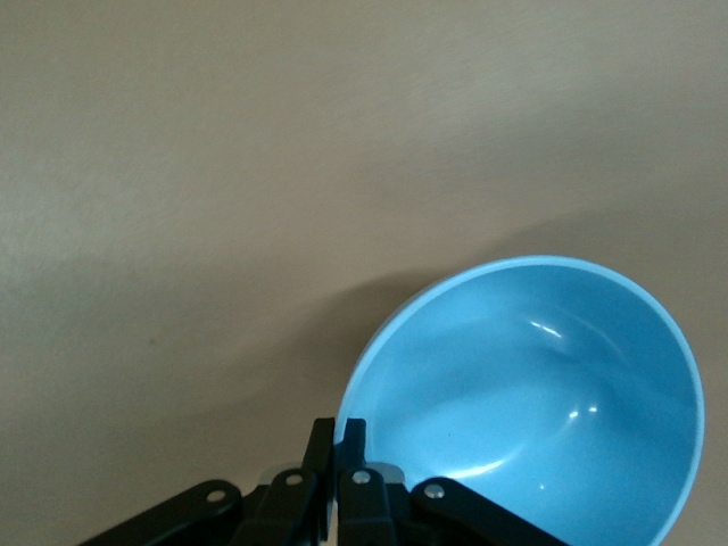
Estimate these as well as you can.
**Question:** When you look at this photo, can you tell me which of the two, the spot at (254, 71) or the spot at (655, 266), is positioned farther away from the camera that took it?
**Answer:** The spot at (655, 266).

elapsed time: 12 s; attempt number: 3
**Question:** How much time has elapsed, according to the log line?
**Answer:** 12 s

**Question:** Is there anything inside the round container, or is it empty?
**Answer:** It's empty

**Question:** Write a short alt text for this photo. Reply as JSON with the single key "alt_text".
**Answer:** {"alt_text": "A shiny blue bowl held at its rim by a black gripper, above a plain beige surface"}

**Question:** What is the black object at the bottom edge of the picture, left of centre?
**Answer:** It is a robot-style gripper with black jaws and metal screws.

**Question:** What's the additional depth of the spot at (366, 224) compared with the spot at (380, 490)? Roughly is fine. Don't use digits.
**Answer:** Ninety-seven millimetres.

